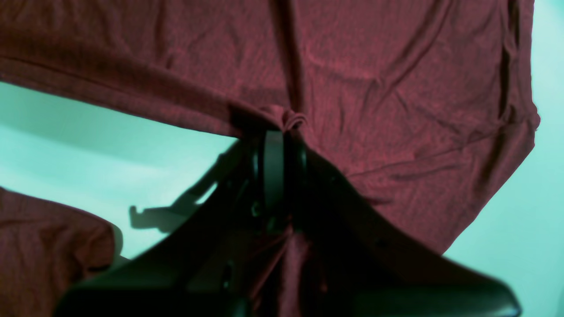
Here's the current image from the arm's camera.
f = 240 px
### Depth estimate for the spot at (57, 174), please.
~133 mm

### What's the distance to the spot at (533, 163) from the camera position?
~237 mm

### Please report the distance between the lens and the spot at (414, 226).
~195 mm

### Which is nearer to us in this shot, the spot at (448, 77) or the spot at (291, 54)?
the spot at (291, 54)

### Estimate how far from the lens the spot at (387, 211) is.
~189 mm

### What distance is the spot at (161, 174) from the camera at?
~148 mm

